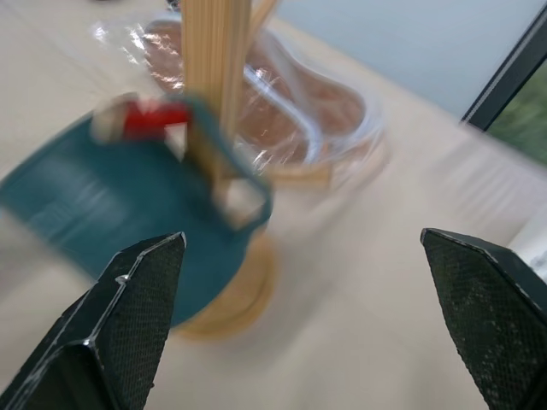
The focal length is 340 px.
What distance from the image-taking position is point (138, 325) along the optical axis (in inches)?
2.75

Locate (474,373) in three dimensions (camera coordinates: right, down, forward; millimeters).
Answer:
(47, 39, 76)

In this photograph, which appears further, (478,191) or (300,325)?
(478,191)

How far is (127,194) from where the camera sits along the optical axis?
13.9 centimetres

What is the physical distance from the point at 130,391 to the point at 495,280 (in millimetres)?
76

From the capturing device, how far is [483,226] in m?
0.354

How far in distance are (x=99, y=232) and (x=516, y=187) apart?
45.7 centimetres

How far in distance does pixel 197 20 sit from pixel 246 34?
0.019 metres

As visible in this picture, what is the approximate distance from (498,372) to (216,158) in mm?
126

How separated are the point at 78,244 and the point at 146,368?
8.2 cm

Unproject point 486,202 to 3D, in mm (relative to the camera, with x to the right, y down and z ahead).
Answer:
(248, -2, 379)

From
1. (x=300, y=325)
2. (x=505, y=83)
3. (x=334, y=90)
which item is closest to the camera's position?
(x=300, y=325)

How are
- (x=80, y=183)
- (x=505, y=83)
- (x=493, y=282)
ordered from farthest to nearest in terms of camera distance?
(x=505, y=83)
(x=80, y=183)
(x=493, y=282)

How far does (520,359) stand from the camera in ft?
0.204

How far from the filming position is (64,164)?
0.423ft

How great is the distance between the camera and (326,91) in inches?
13.67

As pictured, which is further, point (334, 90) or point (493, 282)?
point (334, 90)

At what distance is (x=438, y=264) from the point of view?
0.093 meters

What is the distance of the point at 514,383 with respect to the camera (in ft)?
0.208

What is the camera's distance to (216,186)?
168 millimetres

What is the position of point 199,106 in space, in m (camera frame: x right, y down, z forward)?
(-0.029, -0.041, 0.141)

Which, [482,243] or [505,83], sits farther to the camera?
[505,83]

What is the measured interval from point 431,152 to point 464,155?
0.159 feet
